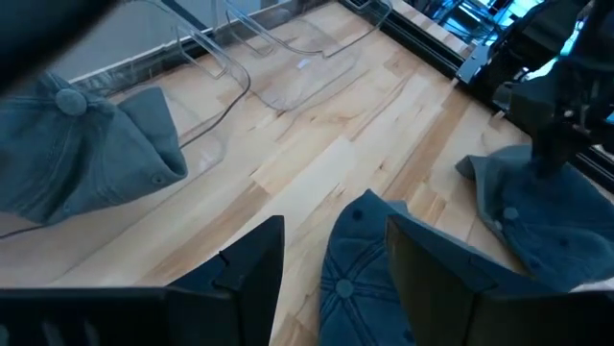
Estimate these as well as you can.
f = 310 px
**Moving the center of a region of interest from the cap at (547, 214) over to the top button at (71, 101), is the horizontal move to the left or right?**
left

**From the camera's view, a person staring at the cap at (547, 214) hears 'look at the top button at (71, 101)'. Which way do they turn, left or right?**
left

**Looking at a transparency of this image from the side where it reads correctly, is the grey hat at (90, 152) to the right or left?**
left

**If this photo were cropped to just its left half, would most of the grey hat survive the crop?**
yes

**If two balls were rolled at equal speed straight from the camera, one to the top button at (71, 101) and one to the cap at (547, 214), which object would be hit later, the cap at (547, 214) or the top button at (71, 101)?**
the cap

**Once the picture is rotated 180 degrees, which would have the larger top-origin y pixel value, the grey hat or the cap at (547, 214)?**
the grey hat

